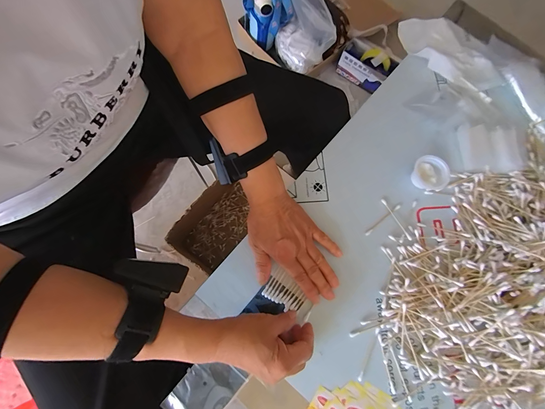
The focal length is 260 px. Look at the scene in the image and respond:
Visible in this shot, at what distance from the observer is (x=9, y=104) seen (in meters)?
0.151

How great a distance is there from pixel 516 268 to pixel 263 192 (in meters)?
0.358

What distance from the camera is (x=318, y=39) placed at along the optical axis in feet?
2.766

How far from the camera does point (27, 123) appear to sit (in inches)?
6.29

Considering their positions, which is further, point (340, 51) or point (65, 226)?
point (340, 51)

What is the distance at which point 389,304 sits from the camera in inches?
14.45

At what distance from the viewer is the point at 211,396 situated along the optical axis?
33.5cm

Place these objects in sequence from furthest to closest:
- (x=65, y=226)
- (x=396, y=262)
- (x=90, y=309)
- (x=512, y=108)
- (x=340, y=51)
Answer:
(x=340, y=51)
(x=512, y=108)
(x=396, y=262)
(x=65, y=226)
(x=90, y=309)

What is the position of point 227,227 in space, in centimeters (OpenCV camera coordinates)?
(-14.1, 7.2, 81.9)

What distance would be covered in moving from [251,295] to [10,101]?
1.015 ft

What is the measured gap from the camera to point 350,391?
0.345 metres

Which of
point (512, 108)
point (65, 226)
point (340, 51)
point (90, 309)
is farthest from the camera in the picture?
point (340, 51)

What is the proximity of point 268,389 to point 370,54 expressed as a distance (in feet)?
3.257

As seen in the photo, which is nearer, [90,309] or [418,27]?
[90,309]

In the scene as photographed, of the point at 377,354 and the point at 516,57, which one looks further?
the point at 516,57

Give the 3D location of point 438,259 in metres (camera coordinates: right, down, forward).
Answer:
(0.241, 0.080, 0.381)

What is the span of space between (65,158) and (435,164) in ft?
1.483

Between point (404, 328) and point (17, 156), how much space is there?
44.0 cm

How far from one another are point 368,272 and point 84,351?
1.115 feet

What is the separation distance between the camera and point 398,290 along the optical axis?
1.200ft

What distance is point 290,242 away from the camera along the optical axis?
354mm

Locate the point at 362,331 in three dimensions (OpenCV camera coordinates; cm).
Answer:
(12.4, 17.5, 36.2)

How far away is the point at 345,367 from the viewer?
35.4 cm
